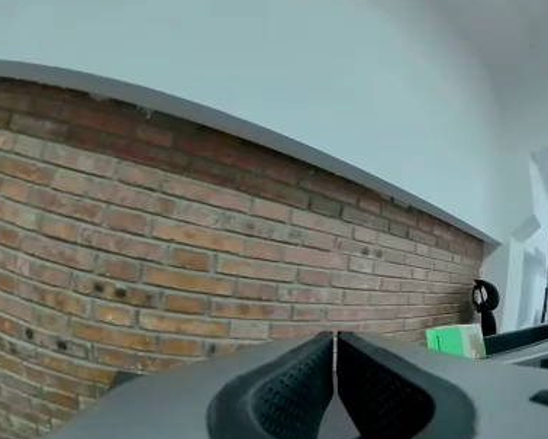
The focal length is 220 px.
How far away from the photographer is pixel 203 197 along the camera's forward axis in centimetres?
59.1

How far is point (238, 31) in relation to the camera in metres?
0.499

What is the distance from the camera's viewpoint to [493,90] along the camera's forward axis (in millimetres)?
1143

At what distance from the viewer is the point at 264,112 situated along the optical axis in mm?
511

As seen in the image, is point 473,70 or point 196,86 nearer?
point 196,86

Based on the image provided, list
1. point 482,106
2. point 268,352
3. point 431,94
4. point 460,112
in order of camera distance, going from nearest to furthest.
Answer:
point 268,352 → point 431,94 → point 460,112 → point 482,106

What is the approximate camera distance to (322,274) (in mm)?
678

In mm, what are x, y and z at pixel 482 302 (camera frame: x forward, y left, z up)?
(776, -1071, -453)

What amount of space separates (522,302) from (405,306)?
1800 millimetres

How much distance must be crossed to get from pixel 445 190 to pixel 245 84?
2.778ft

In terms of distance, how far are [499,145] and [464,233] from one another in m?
0.848

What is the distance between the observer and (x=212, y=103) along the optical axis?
1.559 ft

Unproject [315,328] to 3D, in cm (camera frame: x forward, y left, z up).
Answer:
(65.4, -12.1, -35.3)

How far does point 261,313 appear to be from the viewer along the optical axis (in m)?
0.612

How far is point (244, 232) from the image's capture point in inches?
24.29

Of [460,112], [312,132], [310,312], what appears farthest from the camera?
[460,112]

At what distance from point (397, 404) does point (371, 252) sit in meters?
0.764

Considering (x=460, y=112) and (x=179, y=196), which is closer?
(x=179, y=196)

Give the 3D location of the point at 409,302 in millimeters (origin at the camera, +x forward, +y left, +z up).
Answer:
(792, -575, -370)

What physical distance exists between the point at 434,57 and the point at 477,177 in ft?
2.380

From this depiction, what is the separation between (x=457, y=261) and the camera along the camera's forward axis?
36.78 inches

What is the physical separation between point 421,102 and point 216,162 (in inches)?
33.18

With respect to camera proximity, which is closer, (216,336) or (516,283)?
(216,336)
